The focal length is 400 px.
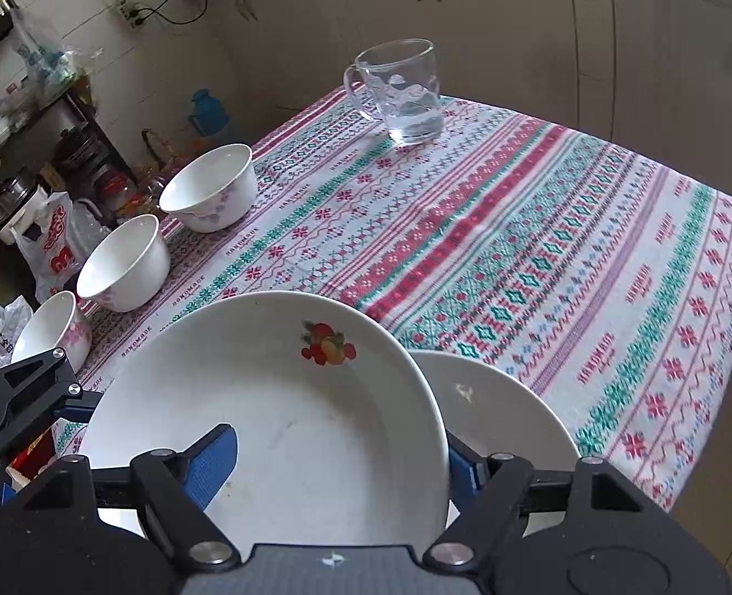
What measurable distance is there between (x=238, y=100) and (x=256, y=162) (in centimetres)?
158.5

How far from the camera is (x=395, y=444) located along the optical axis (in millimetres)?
141

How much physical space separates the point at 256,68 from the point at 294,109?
0.900 feet

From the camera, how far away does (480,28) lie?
0.795 metres

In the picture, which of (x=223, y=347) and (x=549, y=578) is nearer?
(x=549, y=578)

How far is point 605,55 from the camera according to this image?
62.5 centimetres

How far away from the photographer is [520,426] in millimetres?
183

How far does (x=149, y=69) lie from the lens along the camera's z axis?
4.666 ft

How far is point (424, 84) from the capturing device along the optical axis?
36.2 centimetres

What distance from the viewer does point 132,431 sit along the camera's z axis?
157mm

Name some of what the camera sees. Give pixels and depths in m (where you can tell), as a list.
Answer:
- plate (291, 402): 0.169 m
- glass mug (404, 98)

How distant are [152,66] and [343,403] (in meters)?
1.902

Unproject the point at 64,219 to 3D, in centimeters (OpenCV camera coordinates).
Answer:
(-98.2, -28.9, 107.1)

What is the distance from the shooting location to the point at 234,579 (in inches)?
1.79

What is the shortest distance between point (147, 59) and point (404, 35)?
117.9 cm

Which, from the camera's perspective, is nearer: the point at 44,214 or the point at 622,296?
the point at 622,296

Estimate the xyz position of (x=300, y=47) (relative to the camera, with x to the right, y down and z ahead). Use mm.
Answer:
(-217, -922, 1281)

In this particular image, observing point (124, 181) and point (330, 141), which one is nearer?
point (330, 141)
